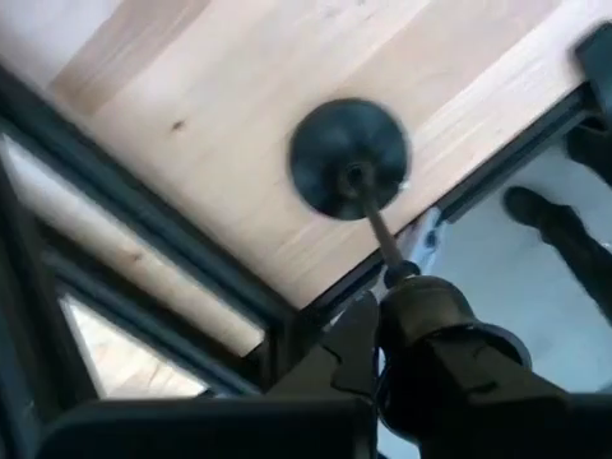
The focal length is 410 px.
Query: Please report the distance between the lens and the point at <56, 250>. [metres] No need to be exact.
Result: Approximately 0.22 m.
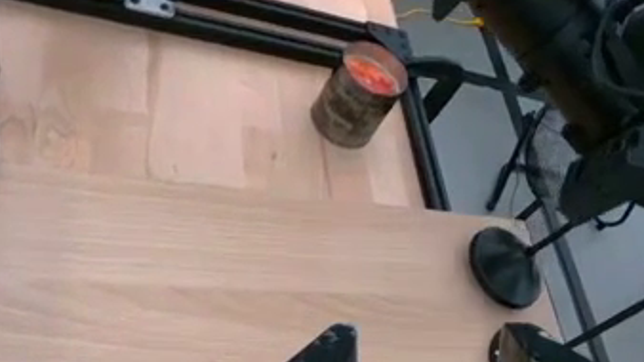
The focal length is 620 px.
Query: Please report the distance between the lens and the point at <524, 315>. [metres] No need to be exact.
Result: Approximately 0.46 m.
